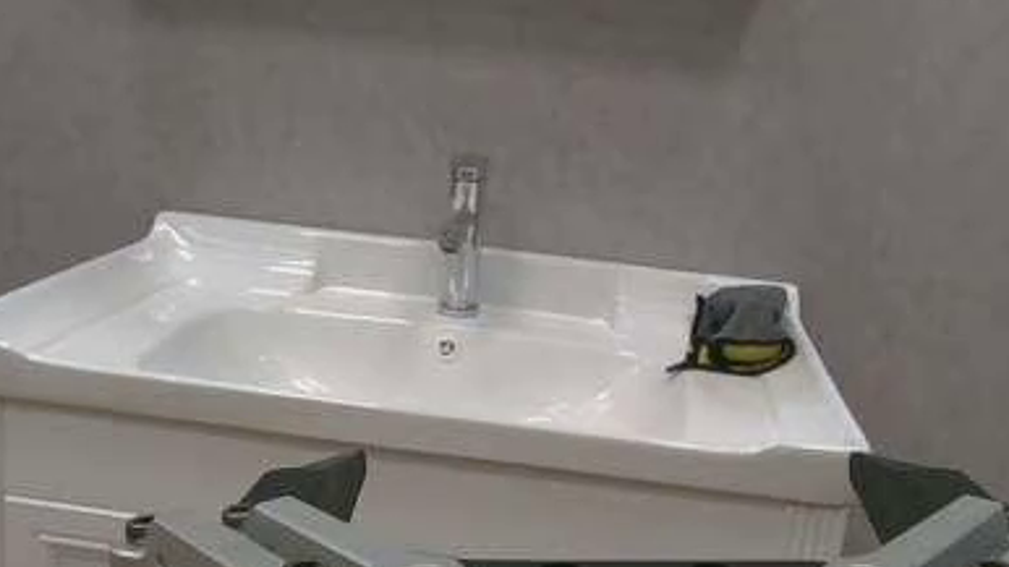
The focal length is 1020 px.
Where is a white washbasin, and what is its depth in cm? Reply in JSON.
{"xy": [220, 322], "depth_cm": 110.6}
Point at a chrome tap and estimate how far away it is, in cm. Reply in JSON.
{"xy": [458, 241], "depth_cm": 109.6}
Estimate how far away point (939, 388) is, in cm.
123.1
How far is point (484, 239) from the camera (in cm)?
124.5
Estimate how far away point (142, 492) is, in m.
0.857
